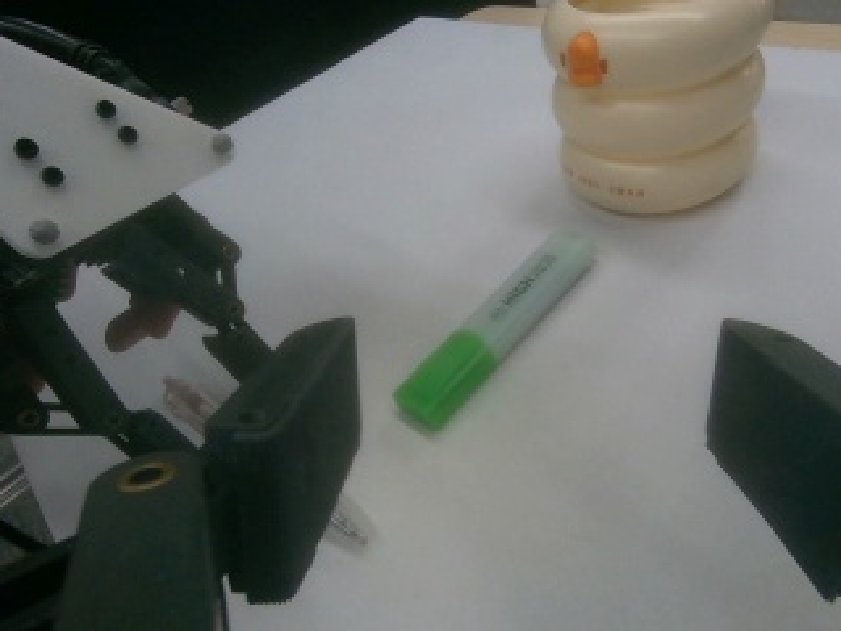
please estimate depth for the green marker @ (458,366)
23.1 cm.

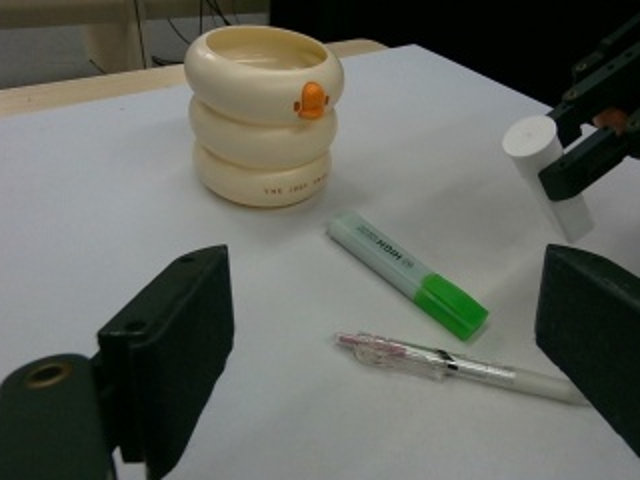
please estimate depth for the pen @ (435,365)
23.2 cm.

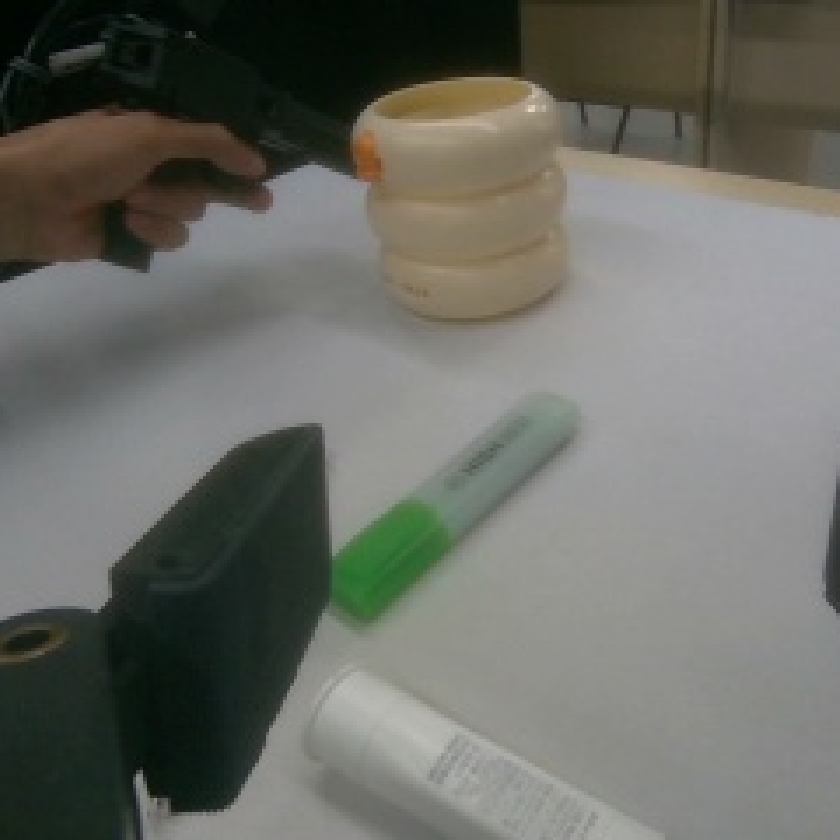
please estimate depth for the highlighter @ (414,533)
24.8 cm.

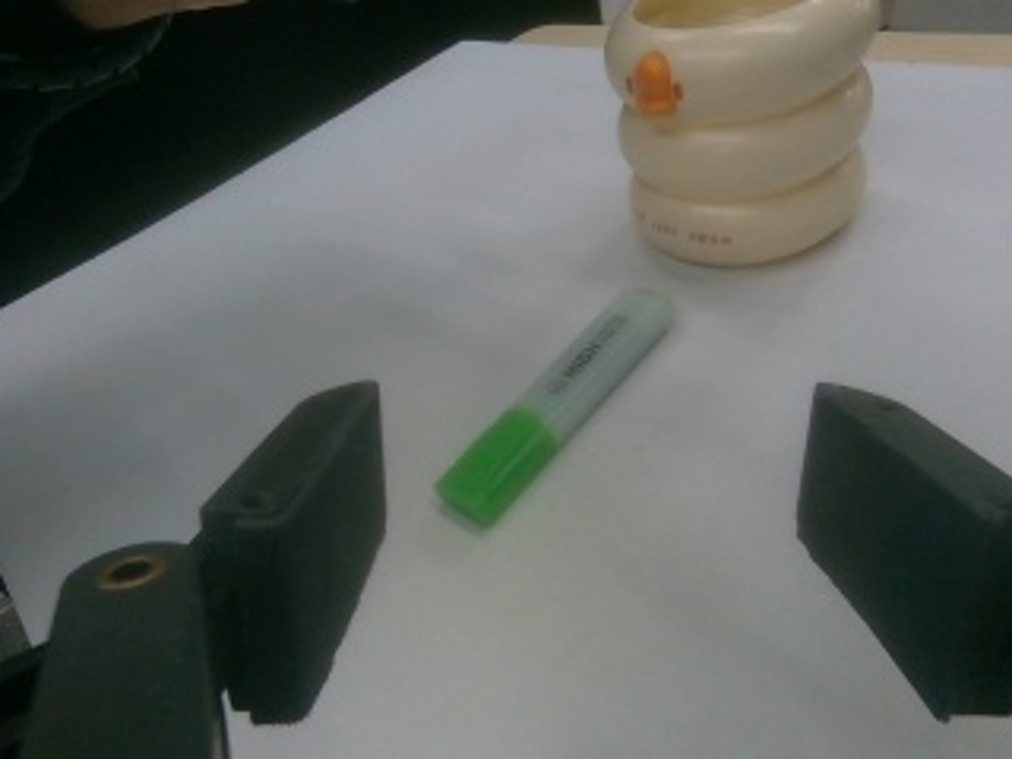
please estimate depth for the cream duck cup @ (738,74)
23.6 cm.

